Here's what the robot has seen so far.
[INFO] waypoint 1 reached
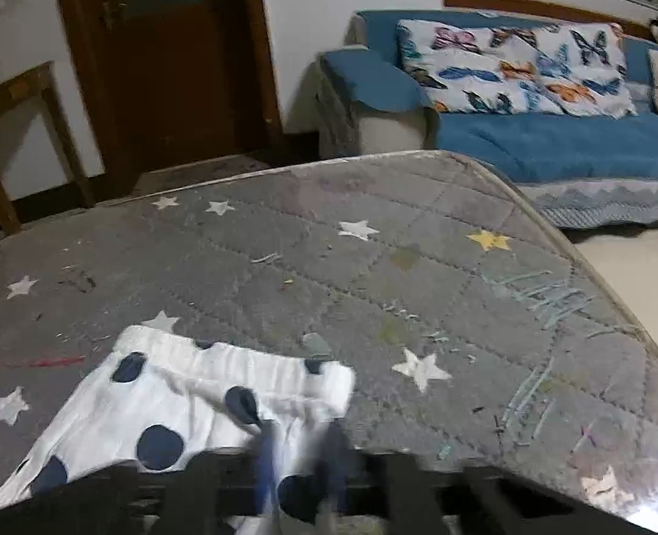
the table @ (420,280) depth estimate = 9.6 inches
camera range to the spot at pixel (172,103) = 79.0 inches
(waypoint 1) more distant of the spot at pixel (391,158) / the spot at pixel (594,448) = the spot at pixel (391,158)
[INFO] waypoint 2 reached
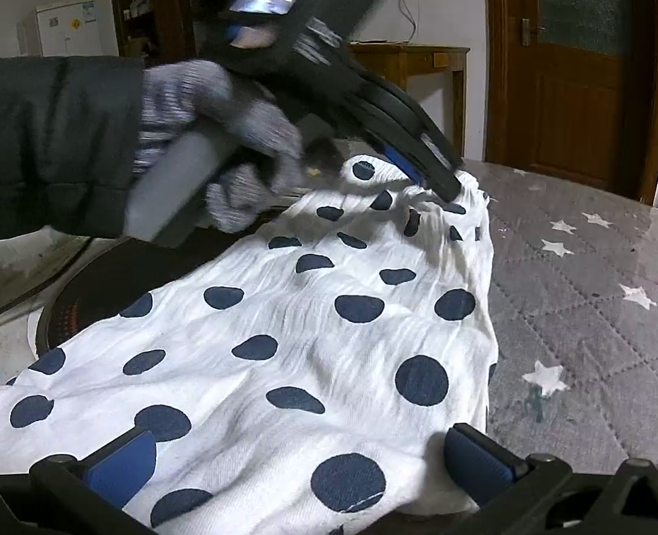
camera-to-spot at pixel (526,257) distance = 11.3 inches
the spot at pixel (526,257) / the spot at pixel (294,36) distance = 8.1 inches
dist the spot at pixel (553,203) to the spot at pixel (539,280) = 6.0 inches
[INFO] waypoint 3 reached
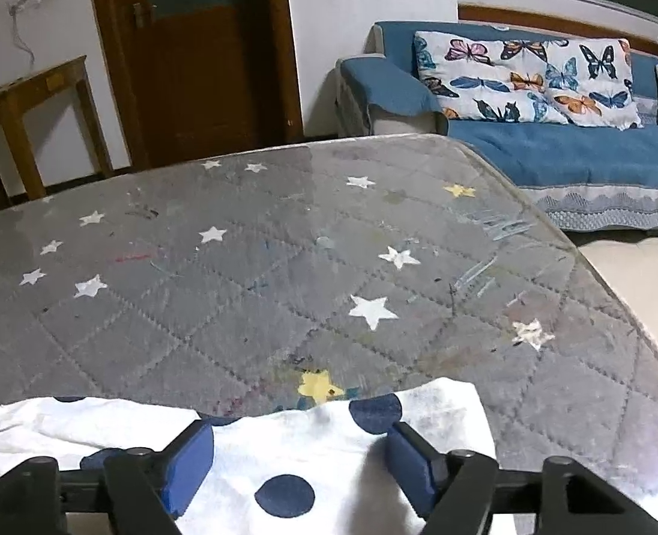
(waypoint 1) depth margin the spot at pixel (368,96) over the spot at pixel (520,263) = 33.8 inches
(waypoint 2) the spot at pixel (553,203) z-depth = 14.7 inches
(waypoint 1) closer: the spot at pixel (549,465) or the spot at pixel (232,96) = the spot at pixel (549,465)
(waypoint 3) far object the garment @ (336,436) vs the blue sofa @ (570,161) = the blue sofa
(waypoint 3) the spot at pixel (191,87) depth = 82.2 inches
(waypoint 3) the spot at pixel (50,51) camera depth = 65.5 inches
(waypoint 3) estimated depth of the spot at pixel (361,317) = 9.4 inches
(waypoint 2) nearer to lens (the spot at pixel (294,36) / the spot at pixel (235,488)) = the spot at pixel (235,488)
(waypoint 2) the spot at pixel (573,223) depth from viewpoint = 13.3 inches
